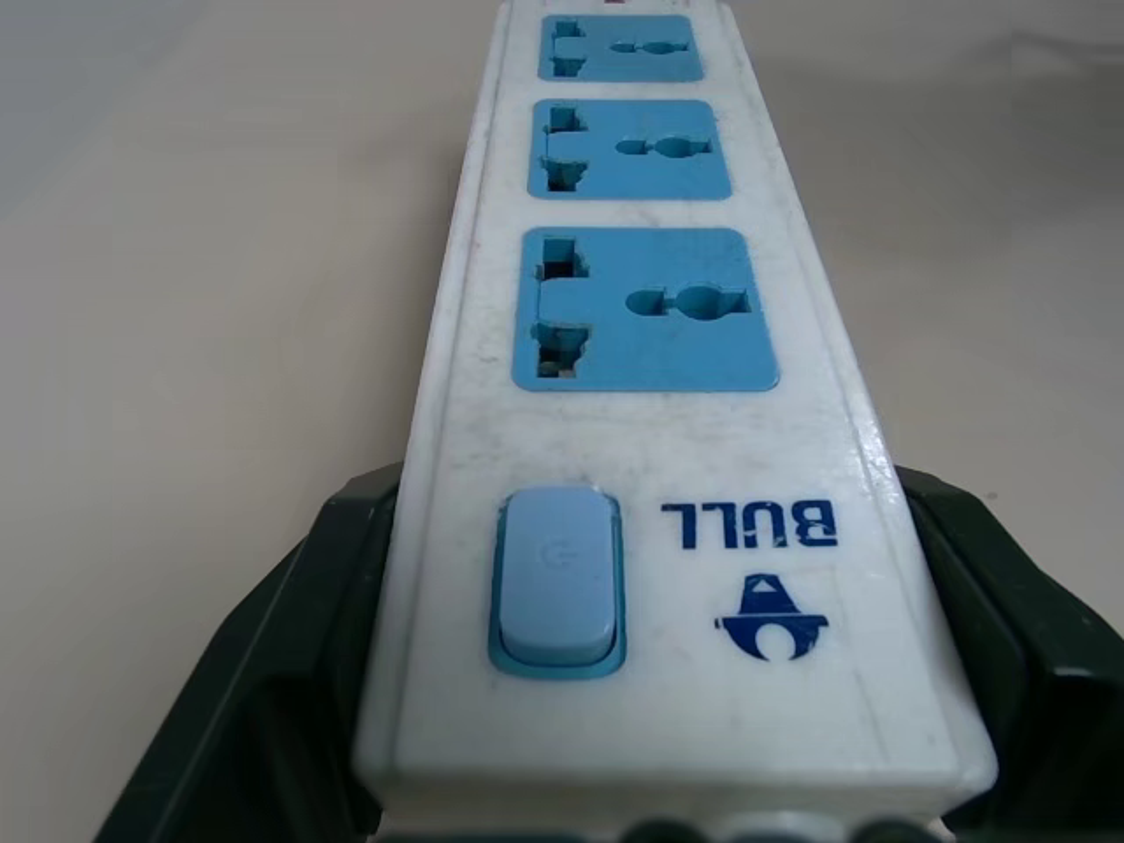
Q: How much does the blue switch measure along its longest side? Round it.
A: Along its longest axis, the blue switch measures 2 cm.
